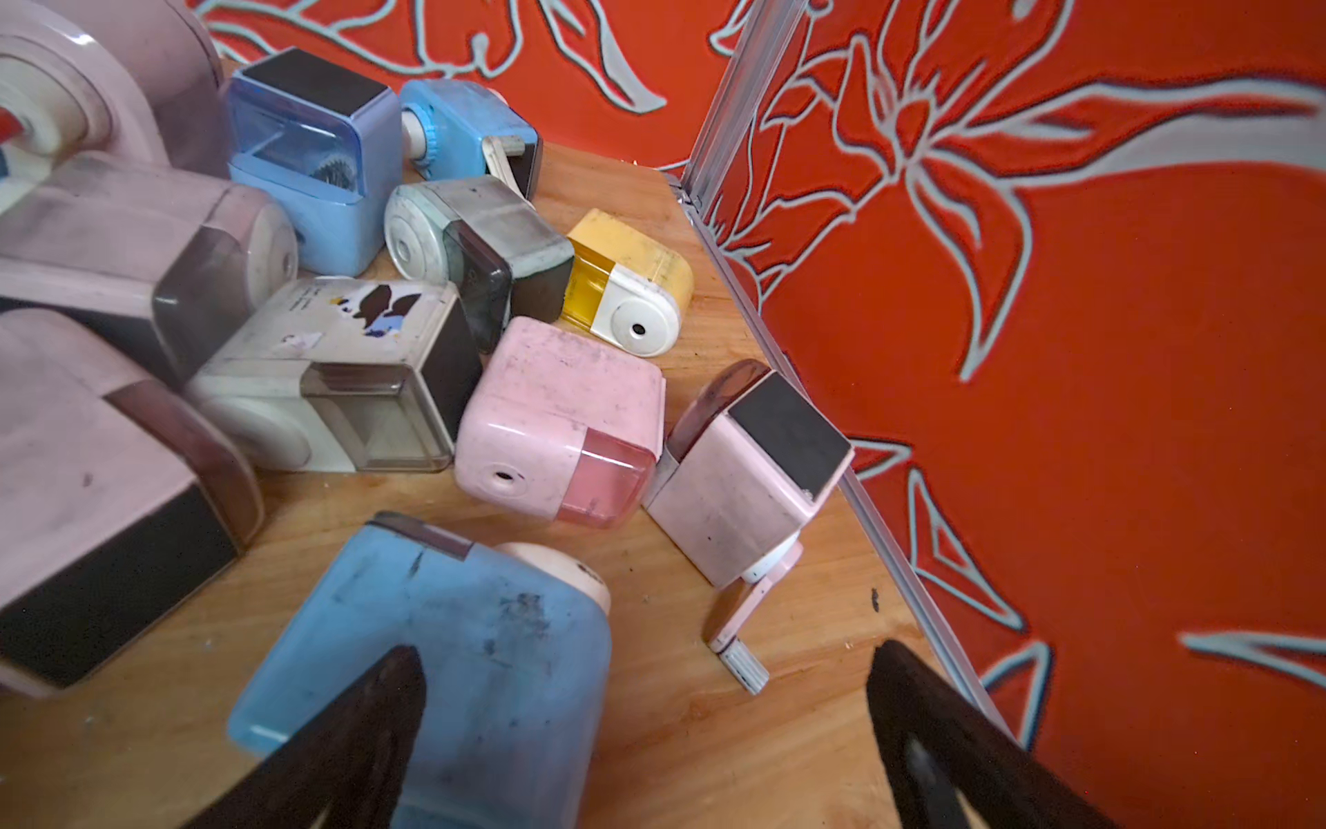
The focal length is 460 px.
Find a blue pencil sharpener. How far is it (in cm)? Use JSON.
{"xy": [315, 119], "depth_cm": 20.2}
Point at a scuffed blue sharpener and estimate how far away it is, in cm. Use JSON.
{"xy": [463, 113], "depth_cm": 29.1}
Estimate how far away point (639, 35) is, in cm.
44.0
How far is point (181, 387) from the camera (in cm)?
16.4
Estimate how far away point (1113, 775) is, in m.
0.25
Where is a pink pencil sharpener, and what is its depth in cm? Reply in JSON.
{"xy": [559, 444], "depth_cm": 17.9}
